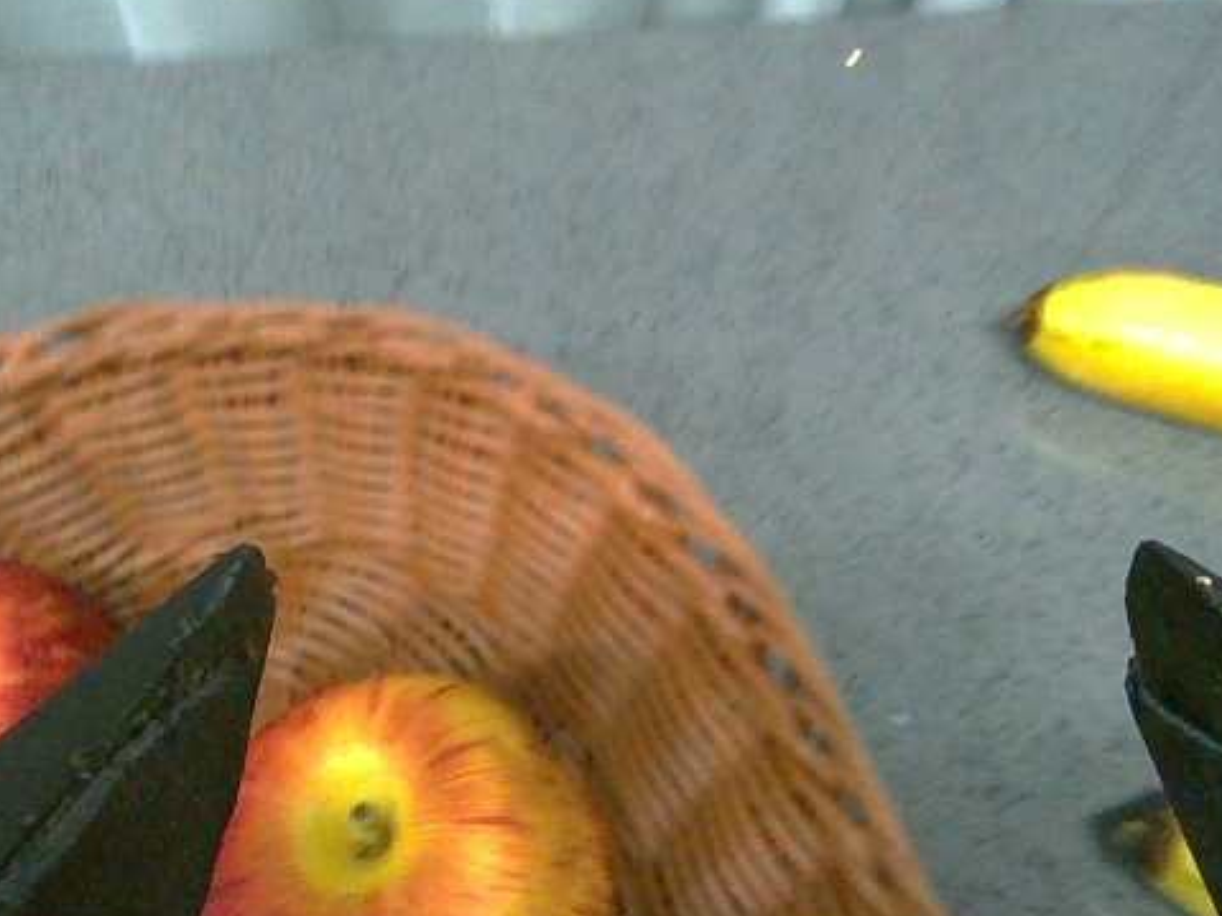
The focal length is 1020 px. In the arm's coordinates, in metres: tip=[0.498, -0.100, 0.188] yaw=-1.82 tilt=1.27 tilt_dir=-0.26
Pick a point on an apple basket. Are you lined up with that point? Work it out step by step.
Apple basket: pixel (465, 516)
Spot straight below the gripper: (608, 840)
Gap right in the picture: about -0.030 m
Gap up in the picture: about 0.079 m
Picture right, in the arm's axes = (cos(yaw), sin(yaw)) = (cos(-1.82), sin(-1.82)) = (-0.247, -0.969)
Picture up, in the arm's axes = (-sin(yaw), cos(yaw)) = (0.969, -0.247)
Move = gap right * picture right + gap up * picture up = -0.030 * (-0.247, -0.969) + 0.079 * (0.969, -0.247) = (0.084, 0.010) m
Goal = tip + move = (0.498, -0.100) + (0.084, 0.010) = (0.582, -0.090) m
Distance to move = sqrt(0.084^2 + 0.010^2) = 0.085 m
Lined up (within 0.02 m)? 0.085 >= 0.02, so no
